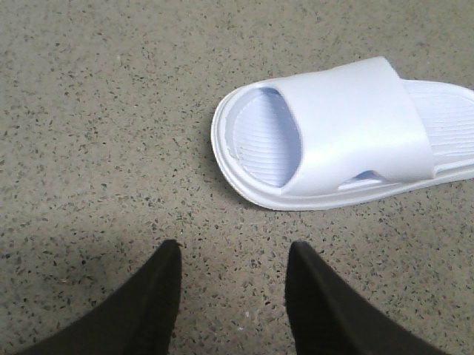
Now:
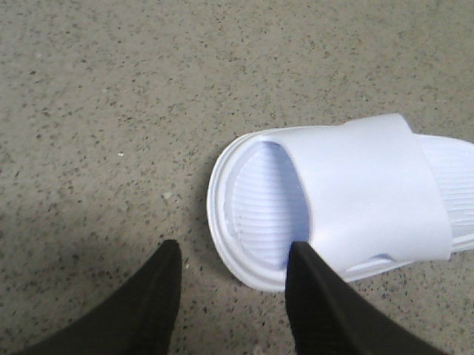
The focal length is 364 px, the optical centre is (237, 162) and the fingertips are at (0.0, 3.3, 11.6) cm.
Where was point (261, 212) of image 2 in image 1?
[260, 146]
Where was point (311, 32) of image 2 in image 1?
[303, 1]
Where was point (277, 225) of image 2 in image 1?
[275, 157]
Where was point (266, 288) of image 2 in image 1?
[268, 203]
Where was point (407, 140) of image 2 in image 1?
[391, 80]
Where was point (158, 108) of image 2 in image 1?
[166, 69]
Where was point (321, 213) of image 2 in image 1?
[311, 137]
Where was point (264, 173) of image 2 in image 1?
[262, 115]
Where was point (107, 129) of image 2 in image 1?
[123, 87]
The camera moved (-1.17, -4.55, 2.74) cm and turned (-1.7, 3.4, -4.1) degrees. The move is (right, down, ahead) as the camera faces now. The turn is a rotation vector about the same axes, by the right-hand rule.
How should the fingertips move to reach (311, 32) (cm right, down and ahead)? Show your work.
Same point in image 1: (303, 1)
Lens distortion: small
With the camera's turn undone = (303, 1) rotated by (1.7, -3.4, 4.1) degrees = (293, -6)
Shift in y = -6 - 32 = -38 px
Pixels from centre = -6 - 162 = -168 px
Depth = (focal length * move down - pixels from centre * move ahead) / shift = (364 * (-4.55) - (-168) * 2.74) / (-38) = (-1656.2 - (-460.32)) / (-38) = -1195.88 / (-38) = 31.5 cm
Right of the camera = (x - centre x) * depth / focal length = (311 - 237) * 31.5 / 364 = 6.4 cm
Down from the camera = (y - centre y) * depth / focal length = (32 - 162) * 31.5 / 364 = -11.2 cm
Offset = (right, down, depth) - fingertips = (6.4, -11.2, 31.5) - (0.0, 3.3, 11.6) = (6.4, -14.5, 19.9) cm
Between the fingers? no
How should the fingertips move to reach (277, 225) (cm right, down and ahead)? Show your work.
Same point in image 1: (275, 157)
Lens distortion: small
With the camera's turn undone = (275, 157) rotated by (1.7, -3.4, 4.1) degrees = (254, 148)
Shift in y = 148 - 225 = -77 px
Pixels from centre = 148 - 162 = -14 px
Depth = (focal length * move down - pixels from centre * move ahead) / shift = (364 * (-4.55) - (-14) * 2.74) / (-77) = (-1656.2 - (-38.36)) / (-77) = -1617.84 / (-77) = 21.0 cm
Right of the camera = (x - centre x) * depth / focal length = (277 - 237) * 21.0 / 364 = 2.3 cm
Down from the camera = (y - centre y) * depth / focal length = (225 - 162) * 21.0 / 364 = 3.6 cm
Offset = (right, down, depth) - fingertips = (2.3, 3.6, 21.0) - (0.0, 3.3, 11.6) = (2.3, 0.3, 9.4) cm
Between the fingers? no
